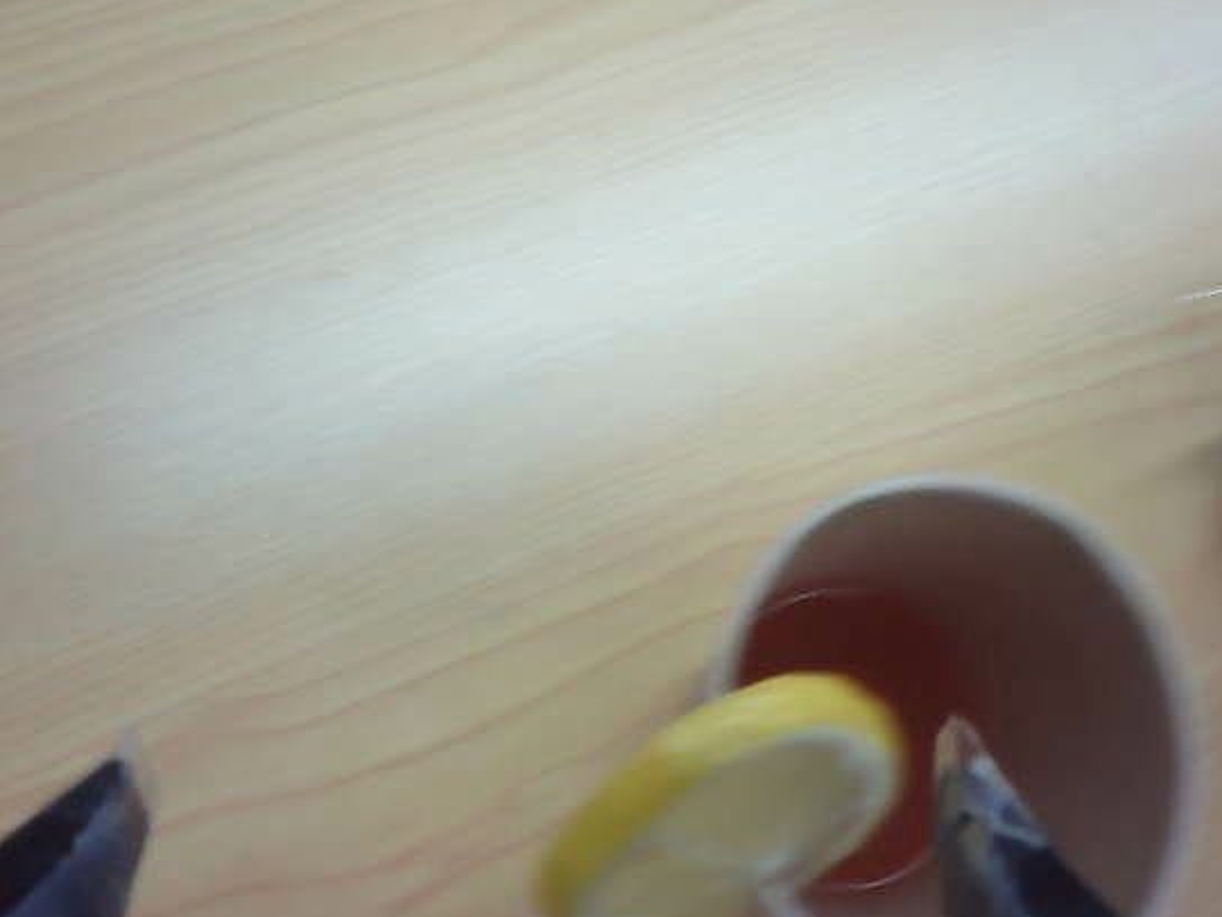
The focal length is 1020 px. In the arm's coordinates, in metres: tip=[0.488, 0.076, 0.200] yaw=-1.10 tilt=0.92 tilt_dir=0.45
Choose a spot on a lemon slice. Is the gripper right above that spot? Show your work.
Lemon slice: at (727, 807)
Where the gripper would land: (546, 813)
Offset right in the picture ≈ 0.023 m
Offset up in the picture ≈ 0.002 m
Picture right, in the arm's axes = (cos(yaw), sin(yaw)) = (cos(-1.10), sin(-1.10)) = (0.454, -0.891)
Picture up, in the arm's axes = (-sin(yaw), cos(yaw)) = (0.891, 0.454)
Move = offset right · picture right + offset up · picture up = 0.023 · (0.454, -0.891) + 0.002 · (0.891, 0.454) = (0.012, -0.020) m
Goal = tip + move = (0.488, 0.076) + (0.012, -0.020) = (0.500, 0.056) m
Distance to move = √(0.012² + (-0.020)²) = 0.023 m
Lined up (within 0.02 m)? 0.023 ≥ 0.02, so no
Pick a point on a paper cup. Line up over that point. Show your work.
Paper cup: at (1121, 673)
Where the gripper would land: (546, 813)
Offset right in the picture ≈ 0.089 m
Offset up in the picture ≈ 0.023 m
Picture right, in the arm's axes = (cos(yaw), sin(yaw)) = (cos(-1.10), sin(-1.10)) = (0.454, -0.891)
Picture up, in the arm's axes = (-sin(yaw), cos(yaw)) = (0.891, 0.454)
Move = offset right · picture right + offset up · picture up = 0.089 · (0.454, -0.891) + 0.023 · (0.891, 0.454) = (0.061, -0.069) m
Goal = tip + move = (0.488, 0.076) + (0.061, -0.069) = (0.549, 0.007) m
Distance to move = √(0.061² + (-0.069)²) = 0.092 m
Lined up before the move (within 0.02 m)? 0.092 ≥ 0.02, so no
